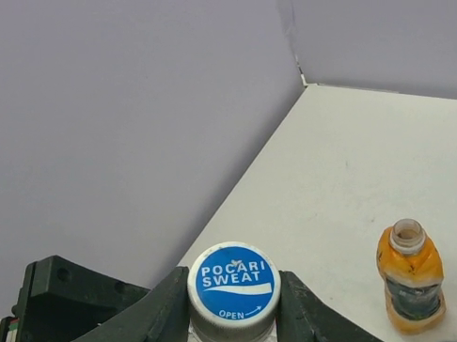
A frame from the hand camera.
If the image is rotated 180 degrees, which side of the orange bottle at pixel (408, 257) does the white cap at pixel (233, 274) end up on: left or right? right
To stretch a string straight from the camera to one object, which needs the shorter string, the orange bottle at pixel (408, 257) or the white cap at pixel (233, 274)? the white cap
